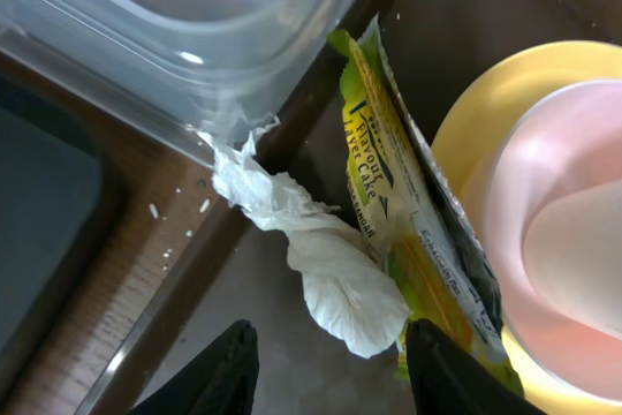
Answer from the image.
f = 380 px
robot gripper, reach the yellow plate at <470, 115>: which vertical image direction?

Up

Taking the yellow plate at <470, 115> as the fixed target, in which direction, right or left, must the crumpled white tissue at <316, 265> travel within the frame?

Right

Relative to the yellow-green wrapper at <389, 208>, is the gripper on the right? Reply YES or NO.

NO

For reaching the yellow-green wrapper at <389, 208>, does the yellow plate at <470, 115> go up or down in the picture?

Down

